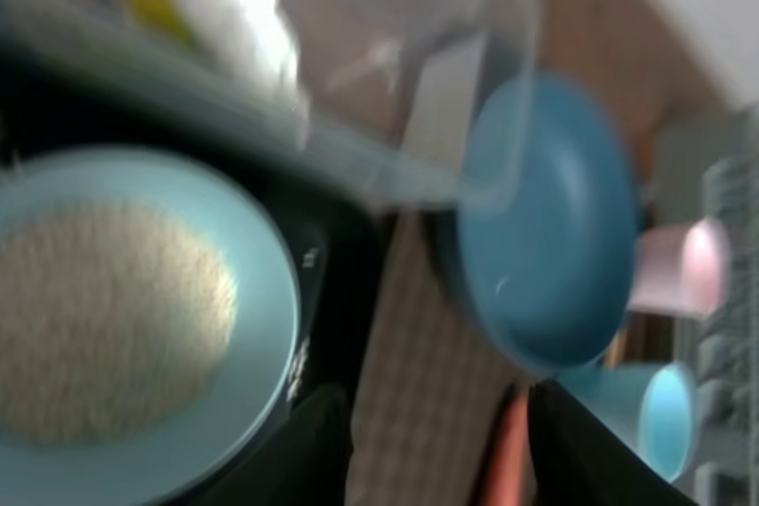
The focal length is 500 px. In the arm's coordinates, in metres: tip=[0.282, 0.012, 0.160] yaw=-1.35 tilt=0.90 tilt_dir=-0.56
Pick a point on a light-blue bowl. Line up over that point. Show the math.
Light-blue bowl: at (137, 469)
Where the gripper would land: (188, 342)
Offset right in the image ≈ -0.016 m
Offset up in the image ≈ -0.050 m
Image right, in the arm's axes = (cos(yaw), sin(yaw)) = (cos(-1.35), sin(-1.35)) = (0.219, -0.976)
Image up, in the arm's axes = (-sin(yaw), cos(yaw)) = (0.976, 0.219)
Move = offset right × image right + offset up × image up = -0.016 × (0.219, -0.976) + (-0.050) × (0.976, 0.219) = (-0.052, 0.005) m
New position = tip + move = (0.282, 0.012) + (-0.052, 0.005) = (0.230, 0.017) m
Length of the move = √((-0.052)² + 0.005²) = 0.052 m
Already lined up (within 0.02 m)? 0.052 ≥ 0.02, so no
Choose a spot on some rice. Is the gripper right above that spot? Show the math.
Rice: at (89, 305)
Where the gripper would land: (188, 342)
Offset right in the image ≈ -0.038 m
Offset up in the image ≈ 0.016 m
Image right, in the arm's axes = (cos(yaw), sin(yaw)) = (cos(-1.35), sin(-1.35)) = (0.219, -0.976)
Image up, in the arm's axes = (-sin(yaw), cos(yaw)) = (0.976, 0.219)
Move = offset right × image right + offset up × image up = -0.038 × (0.219, -0.976) + 0.016 × (0.976, 0.219) = (0.007, 0.041) m
New position = tip + move = (0.282, 0.012) + (0.007, 0.041) = (0.289, 0.053) m
Length of the move = √(0.007² + 0.041²) = 0.042 m
Lined up (within 0.02 m)? 0.042 ≥ 0.02, so no
